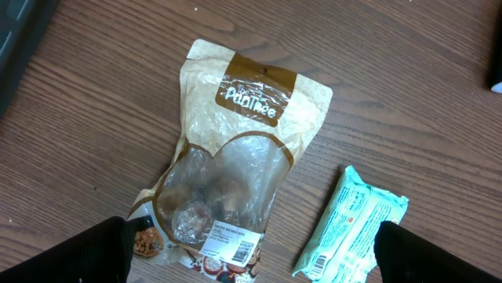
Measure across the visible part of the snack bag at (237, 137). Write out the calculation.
Actual size ≈ 20.8 cm
Edges: (191, 267), (263, 65)
Size in pixels = √((263 − 191)² + (267 − 65)²) = 214 px
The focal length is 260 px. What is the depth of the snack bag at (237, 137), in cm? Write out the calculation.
Depth = focal length × actual size / size in pixels = 260 × 20.8 / 214 = 25.3 cm
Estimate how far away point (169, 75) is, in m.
0.265
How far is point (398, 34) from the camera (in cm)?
28.5
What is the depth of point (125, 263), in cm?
9.6
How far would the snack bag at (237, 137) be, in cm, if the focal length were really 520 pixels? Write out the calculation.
Depth = focal length × actual size / size in pixels = 520 × 20.8 / 214 = 50.5 cm
